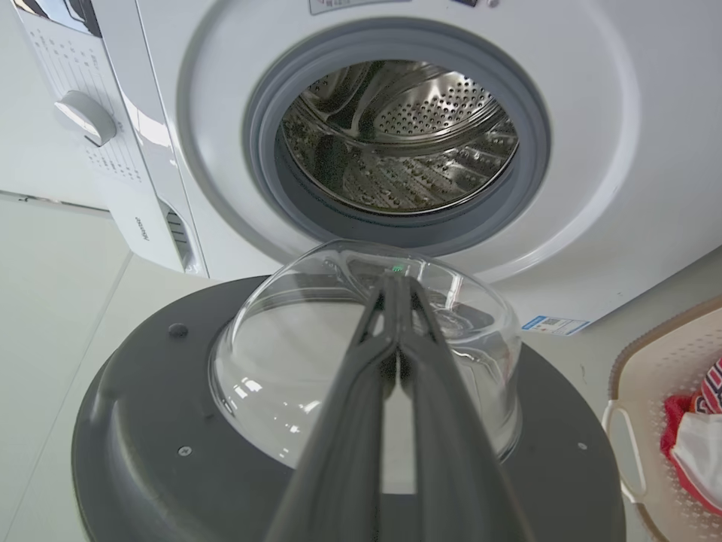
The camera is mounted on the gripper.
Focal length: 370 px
> How far back from the lens is the point at [25, 504], in cm? Reply in plain English.
The depth is 88.9 cm.
> Estimate the camera's range to the point at [649, 336]. Give it in cm. Reply in plain English.
That's 41.6 cm.
> What's the z-distance of the point at [586, 41] from the camera, in cm? Reply in plain English.
The point at [586, 41] sits about 28.2 cm away.
> depth check: the point at [673, 470] beyond the point at [50, 168]?
no
> What's the distance from my viewpoint to the point at [612, 193], in cm? Reply in plain English.
39.6 cm or so.
> Please give distance of the point at [25, 504] from the point at [649, 336]. Give it in cm. Reply in plain English.
Straight line: 131.4 cm.
> Distance of the point at [463, 242] from camera < 20 cm?
no
